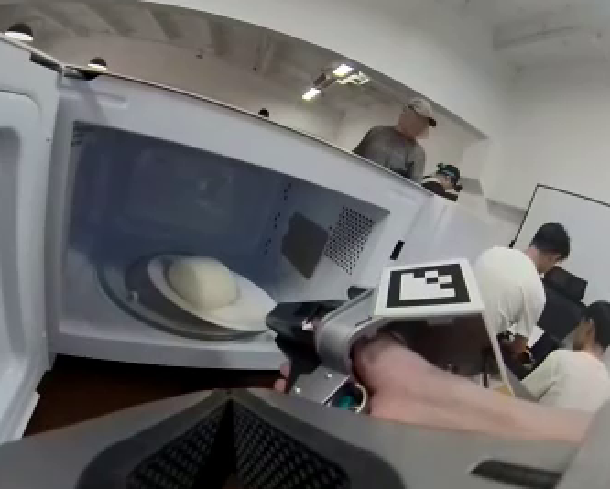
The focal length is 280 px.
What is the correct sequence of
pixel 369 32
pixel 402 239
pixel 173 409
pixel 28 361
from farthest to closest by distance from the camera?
pixel 369 32, pixel 402 239, pixel 28 361, pixel 173 409

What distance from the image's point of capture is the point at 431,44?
2.19 metres

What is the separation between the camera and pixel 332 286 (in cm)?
33.1

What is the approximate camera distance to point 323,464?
6.3 centimetres

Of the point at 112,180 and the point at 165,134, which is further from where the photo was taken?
the point at 112,180

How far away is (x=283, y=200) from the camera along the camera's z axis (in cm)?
48.7

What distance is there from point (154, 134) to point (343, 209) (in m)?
0.24

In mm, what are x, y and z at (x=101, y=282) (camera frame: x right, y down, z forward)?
(-212, 40, 236)

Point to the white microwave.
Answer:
(162, 143)

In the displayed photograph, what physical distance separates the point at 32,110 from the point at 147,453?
0.493ft

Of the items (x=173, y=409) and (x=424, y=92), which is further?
(x=424, y=92)

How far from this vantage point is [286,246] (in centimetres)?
44.2

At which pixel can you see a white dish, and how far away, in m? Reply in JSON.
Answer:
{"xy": [239, 315], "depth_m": 0.288}

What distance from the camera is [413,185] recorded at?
26.8 cm

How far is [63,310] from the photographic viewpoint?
0.552 feet

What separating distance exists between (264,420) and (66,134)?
184mm

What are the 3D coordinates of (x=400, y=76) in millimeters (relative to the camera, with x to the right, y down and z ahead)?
(853, -1375, 2202)

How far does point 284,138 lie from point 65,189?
0.503 ft

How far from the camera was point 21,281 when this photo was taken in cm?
10.0
